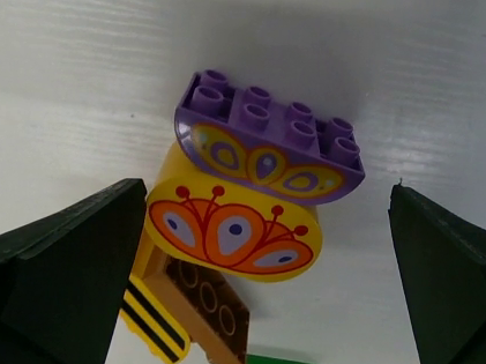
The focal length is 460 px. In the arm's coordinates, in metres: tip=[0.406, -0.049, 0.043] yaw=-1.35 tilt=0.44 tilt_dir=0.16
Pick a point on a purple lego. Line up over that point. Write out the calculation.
Purple lego: pixel (255, 141)
Going straight down, the gripper lands at: (264, 193)
Gap right in the image ≈ -0.002 m
Gap up in the image ≈ 0.019 m
Image right, in the arm's axes = (cos(yaw), sin(yaw)) = (cos(-1.35), sin(-1.35)) = (0.219, -0.976)
Image up, in the arm's axes = (-sin(yaw), cos(yaw)) = (0.976, 0.219)
Move = gap right * image right + gap up * image up = -0.002 * (0.219, -0.976) + 0.019 * (0.976, 0.219) = (0.018, 0.006) m
Goal = tip + move = (0.406, -0.049) + (0.018, 0.006) = (0.424, -0.043) m
Distance to move = sqrt(0.018^2 + 0.006^2) = 0.019 m
Lined up before the move (within 0.02 m)? 0.019 < 0.02, so yes
